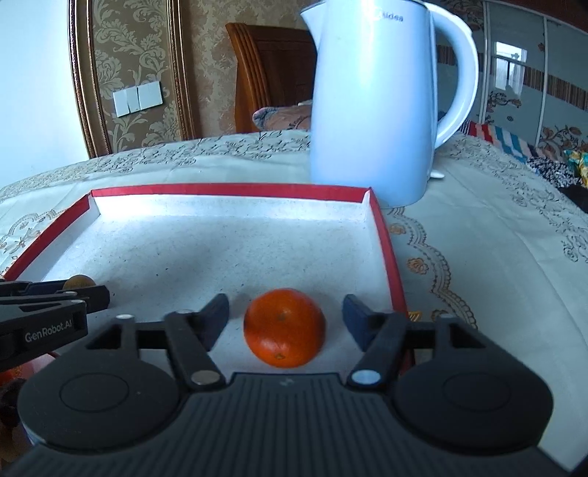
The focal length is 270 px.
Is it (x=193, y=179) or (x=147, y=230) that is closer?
(x=147, y=230)

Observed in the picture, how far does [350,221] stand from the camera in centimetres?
24.2

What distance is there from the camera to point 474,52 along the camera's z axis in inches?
8.02

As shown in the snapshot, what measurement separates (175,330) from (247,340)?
0.062 meters

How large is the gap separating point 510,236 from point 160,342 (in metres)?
0.320

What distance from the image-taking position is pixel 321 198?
0.784 feet

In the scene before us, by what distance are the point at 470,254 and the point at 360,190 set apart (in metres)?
0.119

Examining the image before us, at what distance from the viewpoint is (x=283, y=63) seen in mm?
1070

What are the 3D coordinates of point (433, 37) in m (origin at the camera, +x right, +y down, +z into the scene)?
(0.158, -0.207, 0.205)

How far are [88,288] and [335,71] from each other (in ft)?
0.944

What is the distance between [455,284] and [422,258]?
0.036 meters

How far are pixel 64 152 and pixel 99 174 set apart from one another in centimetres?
51.0

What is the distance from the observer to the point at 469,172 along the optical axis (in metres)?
0.356

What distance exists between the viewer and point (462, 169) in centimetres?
36.4

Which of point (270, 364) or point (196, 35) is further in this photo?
point (196, 35)

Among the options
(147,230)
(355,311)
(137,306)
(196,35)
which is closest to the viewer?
(355,311)

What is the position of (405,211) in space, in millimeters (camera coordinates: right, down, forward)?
(126, -21, 268)

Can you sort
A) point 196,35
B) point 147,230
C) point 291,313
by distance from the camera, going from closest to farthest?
point 291,313, point 147,230, point 196,35

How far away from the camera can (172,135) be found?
0.915 meters

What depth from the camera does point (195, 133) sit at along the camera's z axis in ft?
3.374

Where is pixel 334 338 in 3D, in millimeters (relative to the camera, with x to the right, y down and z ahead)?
(29, 63, 153)

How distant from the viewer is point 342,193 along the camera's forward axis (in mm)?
235
